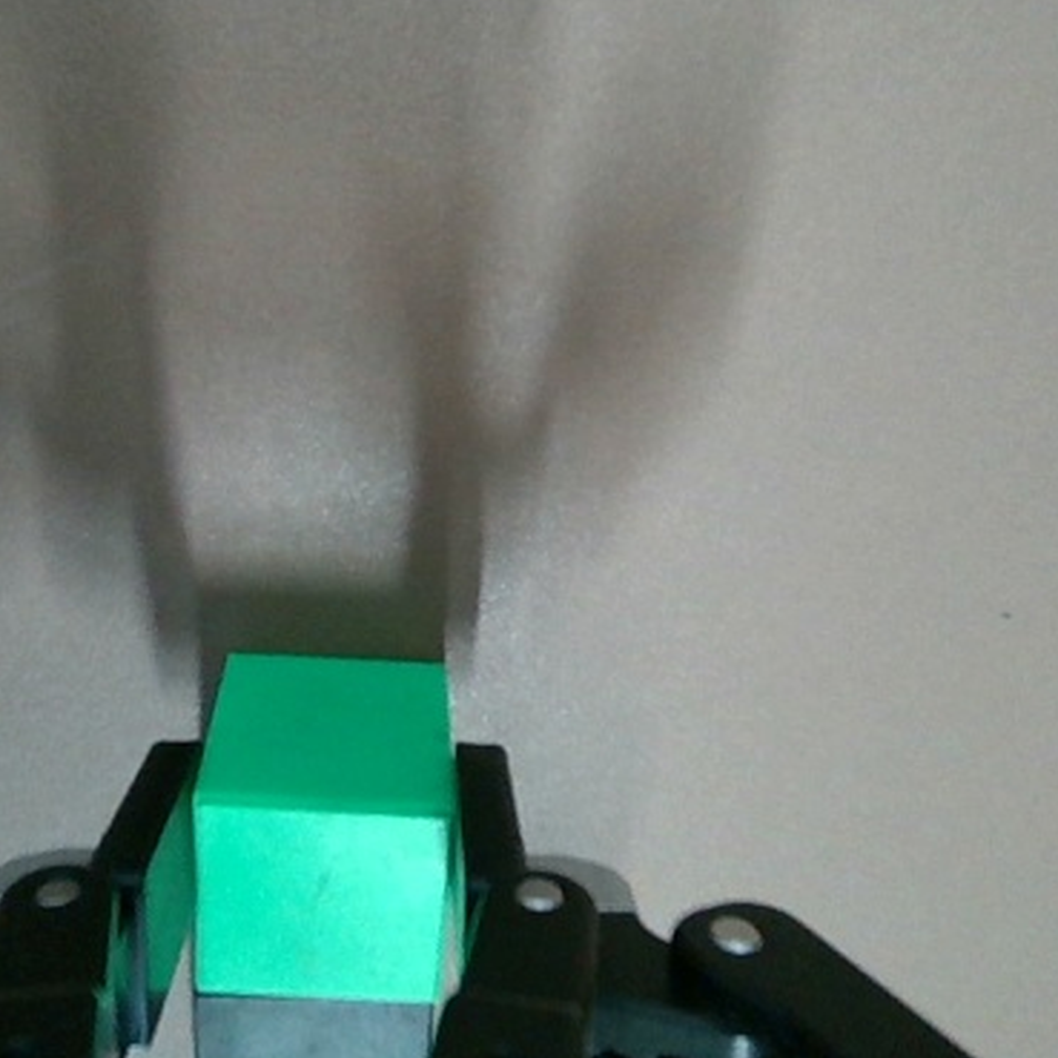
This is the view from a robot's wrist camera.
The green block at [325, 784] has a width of 0.03 meters.
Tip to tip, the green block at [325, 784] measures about 0.05 meters.
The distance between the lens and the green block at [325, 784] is 0.14 meters.
